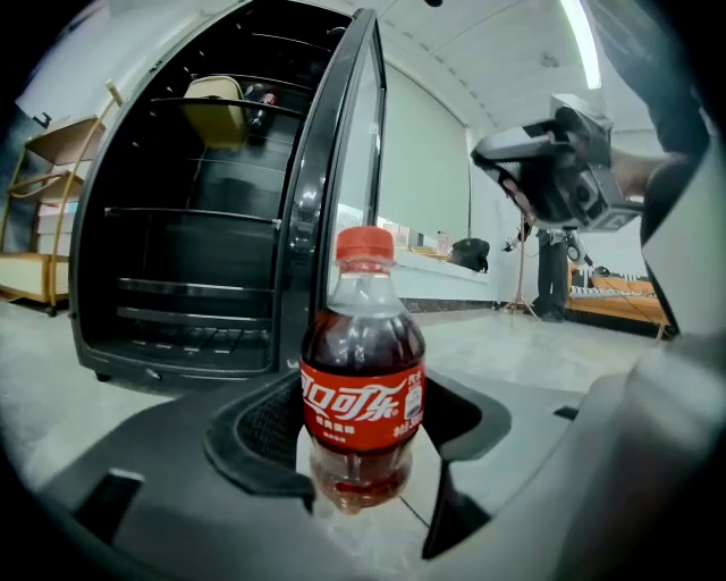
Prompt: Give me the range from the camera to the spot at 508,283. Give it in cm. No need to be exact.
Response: 209cm

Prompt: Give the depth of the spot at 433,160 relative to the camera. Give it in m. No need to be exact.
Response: 1.44m

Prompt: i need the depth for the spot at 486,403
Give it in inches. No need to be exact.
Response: 2in

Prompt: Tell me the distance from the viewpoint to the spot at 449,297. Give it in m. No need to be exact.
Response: 1.27m

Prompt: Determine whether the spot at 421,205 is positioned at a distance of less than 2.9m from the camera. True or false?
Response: True

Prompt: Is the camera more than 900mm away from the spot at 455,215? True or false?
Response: True

